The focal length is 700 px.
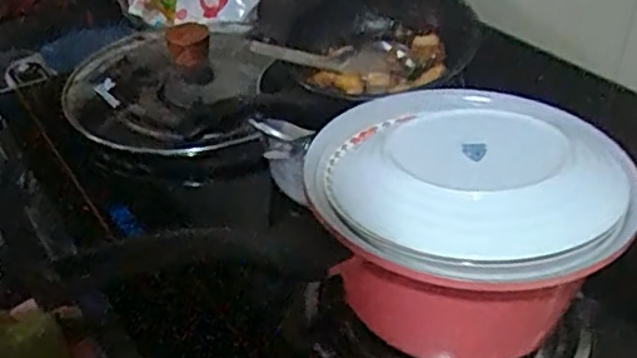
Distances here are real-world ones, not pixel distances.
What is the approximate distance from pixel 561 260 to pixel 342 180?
0.461 ft

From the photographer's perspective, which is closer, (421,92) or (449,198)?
(449,198)

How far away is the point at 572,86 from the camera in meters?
0.623

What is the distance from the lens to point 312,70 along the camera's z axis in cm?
62.8

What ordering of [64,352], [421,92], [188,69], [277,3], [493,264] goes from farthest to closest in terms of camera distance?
[277,3] → [188,69] → [64,352] → [421,92] → [493,264]

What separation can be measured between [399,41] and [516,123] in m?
0.229

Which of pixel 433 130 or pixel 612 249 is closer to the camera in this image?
pixel 612 249

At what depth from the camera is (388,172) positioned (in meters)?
0.429

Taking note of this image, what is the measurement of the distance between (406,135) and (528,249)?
0.137 metres

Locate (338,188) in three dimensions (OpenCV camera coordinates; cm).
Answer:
(1.3, 0.6, 44.1)

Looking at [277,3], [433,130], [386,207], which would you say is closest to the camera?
[386,207]

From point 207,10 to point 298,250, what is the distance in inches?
23.63

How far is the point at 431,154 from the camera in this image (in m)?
0.446

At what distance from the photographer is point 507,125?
0.452 metres

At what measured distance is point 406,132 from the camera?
1.564ft

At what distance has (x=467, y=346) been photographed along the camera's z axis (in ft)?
1.427

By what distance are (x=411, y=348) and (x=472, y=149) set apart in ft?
0.444

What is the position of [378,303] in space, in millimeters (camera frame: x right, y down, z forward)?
(37, 77, 432)

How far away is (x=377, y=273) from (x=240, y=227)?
0.278 metres

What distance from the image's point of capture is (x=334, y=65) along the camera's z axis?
0.618 m

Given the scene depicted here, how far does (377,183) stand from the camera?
0.430 metres

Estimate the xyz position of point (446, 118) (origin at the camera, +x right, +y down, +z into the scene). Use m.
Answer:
(0.086, -0.041, 0.476)

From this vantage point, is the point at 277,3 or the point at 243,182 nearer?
the point at 243,182
